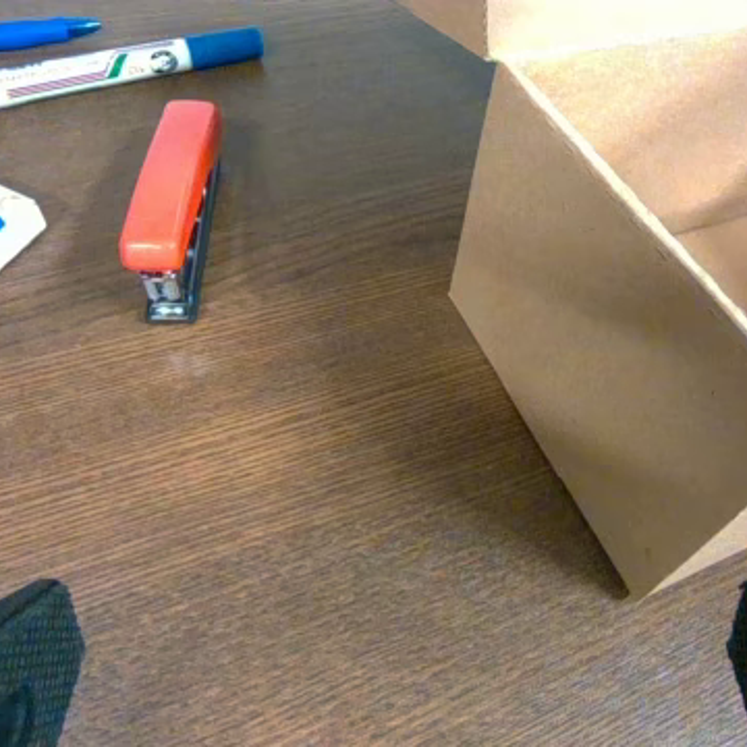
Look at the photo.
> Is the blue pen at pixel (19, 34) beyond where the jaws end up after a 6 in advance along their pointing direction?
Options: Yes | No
Yes
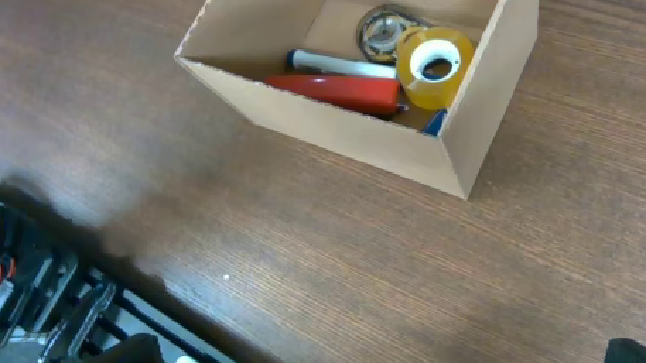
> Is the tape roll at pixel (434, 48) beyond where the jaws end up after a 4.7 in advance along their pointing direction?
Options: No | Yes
Yes
